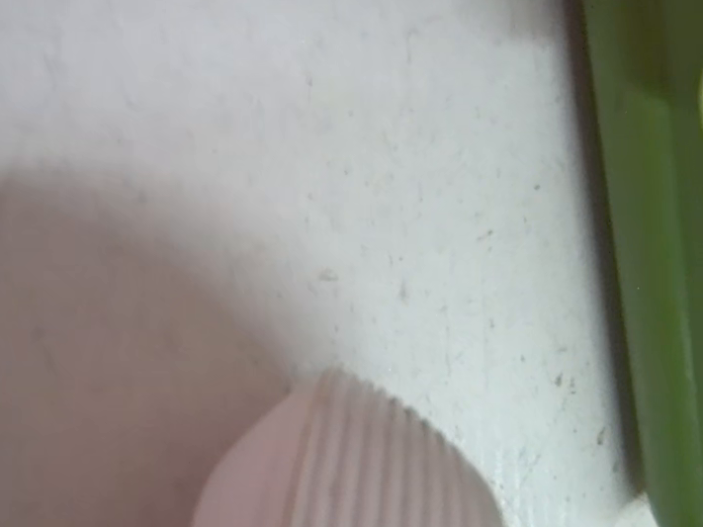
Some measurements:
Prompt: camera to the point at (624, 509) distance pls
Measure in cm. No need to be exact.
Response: 14 centimetres

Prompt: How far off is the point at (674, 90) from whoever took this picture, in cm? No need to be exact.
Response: 11 centimetres

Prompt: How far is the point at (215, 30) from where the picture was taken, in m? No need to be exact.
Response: 0.08 metres

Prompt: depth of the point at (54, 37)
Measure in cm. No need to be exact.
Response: 7 centimetres

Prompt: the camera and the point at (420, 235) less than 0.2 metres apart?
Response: yes

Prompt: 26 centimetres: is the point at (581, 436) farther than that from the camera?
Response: no

